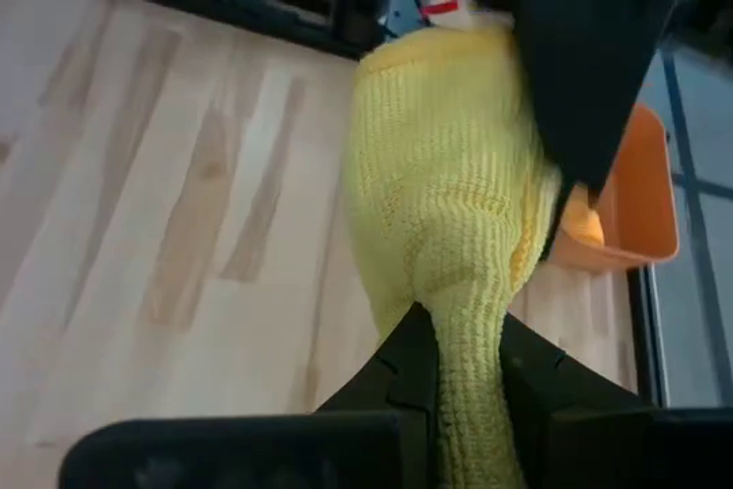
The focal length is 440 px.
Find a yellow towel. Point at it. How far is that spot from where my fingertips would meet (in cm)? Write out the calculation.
Where the fingertips would meet: pixel (464, 319), depth ≈ 10.9 cm
Yellow towel: pixel (449, 182), depth ≈ 10.1 cm
Forward = object depth - fingertip depth = 10.1 - 10.9 = -0.8 cm
Right of the fingertips ≈ -0.4 cm
Down from the fingertips ≈ -3.2 cm
Total distance = sqrt(forward^2 + right^2 + down^2) = sqrt((-0.8)^2 + (-0.4)^2 + (-3.2)^2) = 3.3 cm
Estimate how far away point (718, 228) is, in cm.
190.0
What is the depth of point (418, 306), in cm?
9.8
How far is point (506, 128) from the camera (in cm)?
10.6
